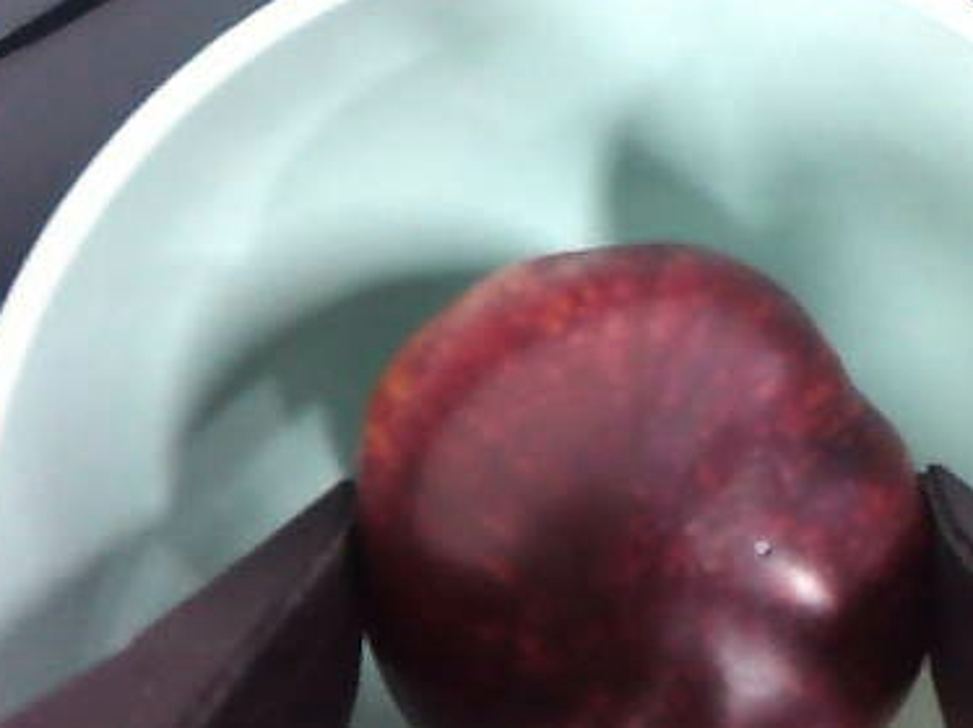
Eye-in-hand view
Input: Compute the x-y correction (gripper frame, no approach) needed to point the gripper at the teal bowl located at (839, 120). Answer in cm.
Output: Right by 2.1 cm and up by 3.5 cm
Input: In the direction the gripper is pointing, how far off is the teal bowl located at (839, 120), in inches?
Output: 1.0 in
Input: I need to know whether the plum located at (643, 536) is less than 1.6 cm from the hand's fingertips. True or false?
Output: False
